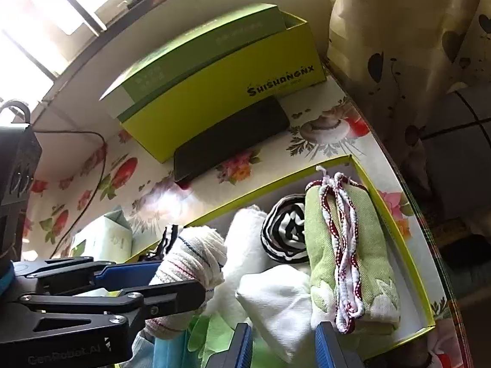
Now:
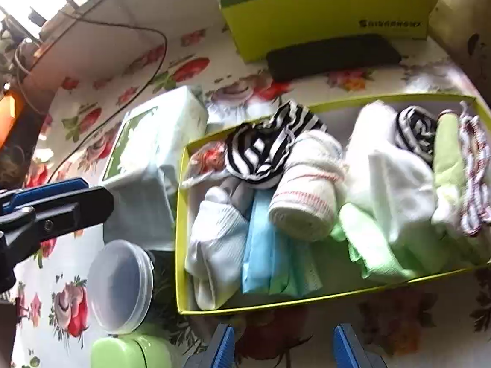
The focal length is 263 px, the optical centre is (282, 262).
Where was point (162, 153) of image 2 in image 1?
hidden
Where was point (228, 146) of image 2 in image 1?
hidden
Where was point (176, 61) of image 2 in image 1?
[116, 161]
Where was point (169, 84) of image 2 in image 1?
[110, 190]
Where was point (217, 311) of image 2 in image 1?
out of view
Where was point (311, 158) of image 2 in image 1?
hidden
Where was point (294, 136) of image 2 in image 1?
hidden
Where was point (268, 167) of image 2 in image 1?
hidden
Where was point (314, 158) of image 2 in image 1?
hidden
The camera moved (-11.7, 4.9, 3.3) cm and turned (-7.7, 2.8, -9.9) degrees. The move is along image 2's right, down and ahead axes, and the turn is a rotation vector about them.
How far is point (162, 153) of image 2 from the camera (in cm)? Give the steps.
Match in image 1: hidden, so can't triangulate
Depth ≈ 18.2 cm
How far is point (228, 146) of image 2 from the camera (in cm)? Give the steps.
Match in image 1: hidden, so can't triangulate
Depth ≈ 18.6 cm
